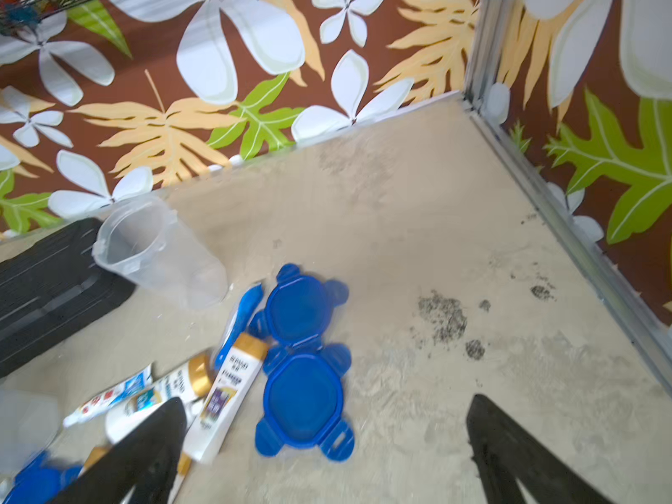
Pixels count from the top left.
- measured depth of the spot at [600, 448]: 9.9 in
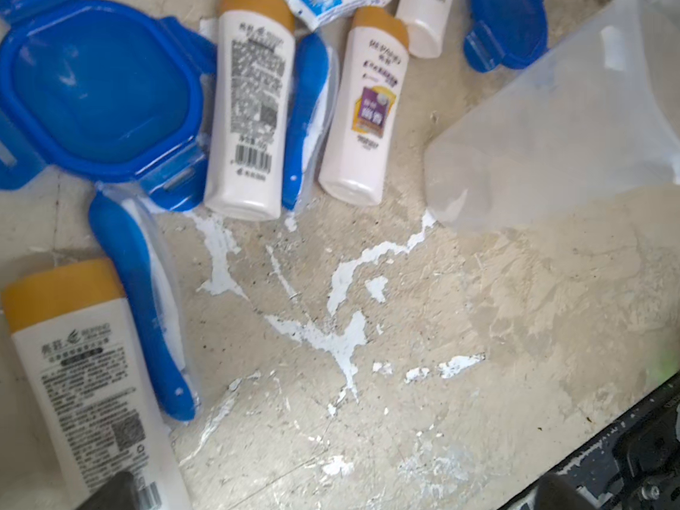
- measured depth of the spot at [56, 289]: 6.3 in
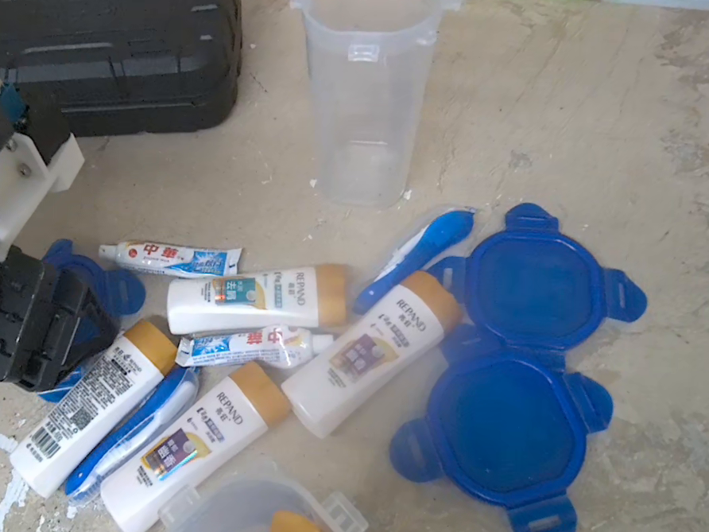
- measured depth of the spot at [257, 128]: 18.1 in
